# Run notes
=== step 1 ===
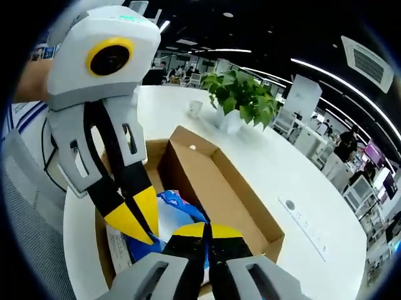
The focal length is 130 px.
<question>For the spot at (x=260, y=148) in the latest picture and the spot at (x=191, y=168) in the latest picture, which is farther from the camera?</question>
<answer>The spot at (x=260, y=148) in the latest picture</answer>
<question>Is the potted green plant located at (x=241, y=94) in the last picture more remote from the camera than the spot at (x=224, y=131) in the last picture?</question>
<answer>No</answer>
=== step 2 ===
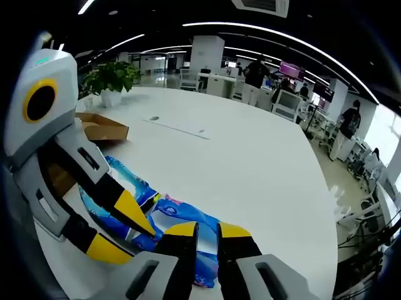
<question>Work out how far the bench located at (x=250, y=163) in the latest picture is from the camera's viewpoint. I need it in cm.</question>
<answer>Approximately 35 cm</answer>
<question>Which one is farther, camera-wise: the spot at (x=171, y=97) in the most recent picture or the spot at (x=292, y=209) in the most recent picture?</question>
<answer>The spot at (x=171, y=97) in the most recent picture</answer>
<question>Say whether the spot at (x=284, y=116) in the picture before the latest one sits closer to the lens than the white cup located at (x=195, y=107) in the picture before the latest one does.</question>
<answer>No</answer>
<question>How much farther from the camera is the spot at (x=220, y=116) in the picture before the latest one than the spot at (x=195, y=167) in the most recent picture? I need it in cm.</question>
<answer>30 cm</answer>
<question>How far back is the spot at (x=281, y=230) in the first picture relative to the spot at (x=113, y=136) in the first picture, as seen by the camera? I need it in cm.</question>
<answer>Approximately 14 cm</answer>
